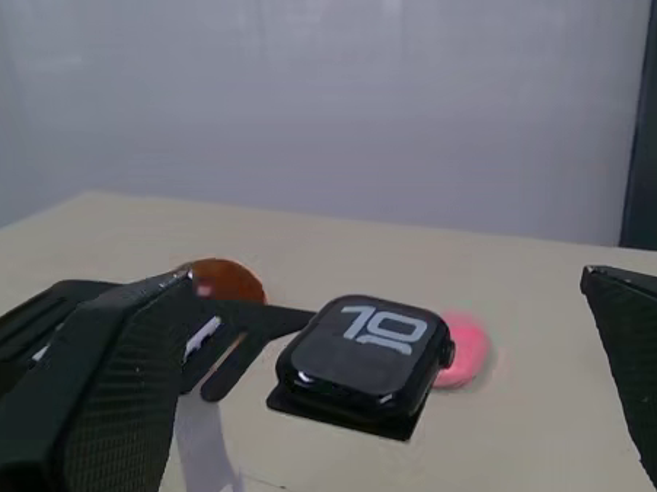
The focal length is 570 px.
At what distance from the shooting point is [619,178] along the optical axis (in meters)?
0.765

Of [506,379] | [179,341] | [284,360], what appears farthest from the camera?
[506,379]

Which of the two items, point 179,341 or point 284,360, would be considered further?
point 284,360

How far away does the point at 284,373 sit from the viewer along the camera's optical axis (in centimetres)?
14.8

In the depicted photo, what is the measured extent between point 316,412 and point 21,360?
0.275ft

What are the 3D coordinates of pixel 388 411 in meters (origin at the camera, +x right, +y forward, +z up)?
(0.014, 0.137, -0.039)

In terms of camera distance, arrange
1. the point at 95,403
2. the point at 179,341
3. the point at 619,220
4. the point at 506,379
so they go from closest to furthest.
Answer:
the point at 95,403
the point at 179,341
the point at 506,379
the point at 619,220

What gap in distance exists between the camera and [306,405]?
14.3 centimetres

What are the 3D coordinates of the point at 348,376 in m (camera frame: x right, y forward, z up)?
(0.005, 0.145, -0.033)

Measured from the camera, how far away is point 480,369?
408 mm

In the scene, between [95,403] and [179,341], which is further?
[179,341]

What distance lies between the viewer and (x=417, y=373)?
0.146 meters

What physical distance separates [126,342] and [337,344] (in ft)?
0.294

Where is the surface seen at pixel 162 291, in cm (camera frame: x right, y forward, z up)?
(-2.5, 8.7, -0.7)

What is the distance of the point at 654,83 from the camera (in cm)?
63.9

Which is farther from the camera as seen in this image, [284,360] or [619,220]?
[619,220]

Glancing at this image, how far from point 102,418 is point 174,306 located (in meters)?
0.027

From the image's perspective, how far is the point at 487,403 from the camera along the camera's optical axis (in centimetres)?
37.6

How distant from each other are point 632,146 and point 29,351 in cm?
74.3

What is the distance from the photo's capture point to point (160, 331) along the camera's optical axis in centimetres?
8.5

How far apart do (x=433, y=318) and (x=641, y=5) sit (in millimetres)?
683

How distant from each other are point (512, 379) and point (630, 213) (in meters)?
0.418

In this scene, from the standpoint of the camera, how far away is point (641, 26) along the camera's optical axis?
67.9cm
